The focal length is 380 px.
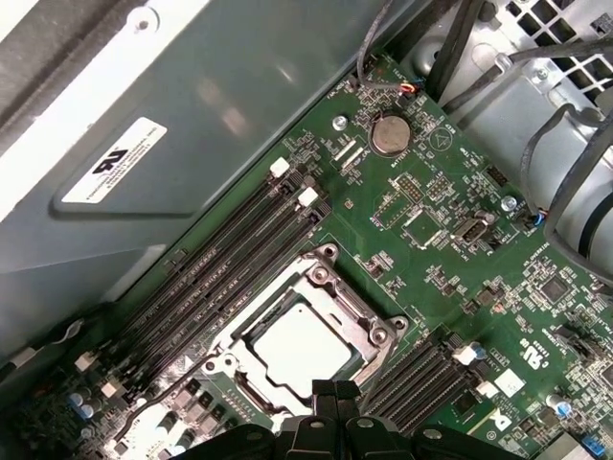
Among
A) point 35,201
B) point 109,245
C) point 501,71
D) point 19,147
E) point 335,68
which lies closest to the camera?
point 19,147

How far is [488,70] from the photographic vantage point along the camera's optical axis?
215mm

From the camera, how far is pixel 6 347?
156 mm

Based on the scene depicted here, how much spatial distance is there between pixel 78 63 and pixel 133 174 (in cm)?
5.7

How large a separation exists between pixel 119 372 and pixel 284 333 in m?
0.094

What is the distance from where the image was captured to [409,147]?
203 mm

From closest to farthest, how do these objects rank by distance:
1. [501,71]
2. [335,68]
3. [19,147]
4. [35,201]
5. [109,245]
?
[19,147]
[35,201]
[109,245]
[335,68]
[501,71]

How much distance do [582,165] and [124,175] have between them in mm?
164

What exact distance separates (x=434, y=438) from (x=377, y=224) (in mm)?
125

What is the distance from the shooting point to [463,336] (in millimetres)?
208

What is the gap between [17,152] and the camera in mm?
61

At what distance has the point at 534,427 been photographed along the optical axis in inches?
8.22

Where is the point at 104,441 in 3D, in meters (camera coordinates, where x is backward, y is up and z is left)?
(-0.220, -0.121, 0.119)

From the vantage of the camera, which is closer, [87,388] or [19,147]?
[19,147]

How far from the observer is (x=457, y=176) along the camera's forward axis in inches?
8.01

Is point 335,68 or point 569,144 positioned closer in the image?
point 335,68

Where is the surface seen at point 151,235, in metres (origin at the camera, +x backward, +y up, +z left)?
(-0.174, 0.000, 0.071)

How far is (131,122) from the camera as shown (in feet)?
0.295

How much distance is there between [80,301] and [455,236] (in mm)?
193

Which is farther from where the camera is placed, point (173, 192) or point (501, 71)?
point (501, 71)

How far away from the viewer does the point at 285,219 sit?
8.06 inches

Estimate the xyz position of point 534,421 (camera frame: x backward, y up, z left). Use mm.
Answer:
(-209, -104, -127)

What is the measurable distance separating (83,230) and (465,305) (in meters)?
0.185
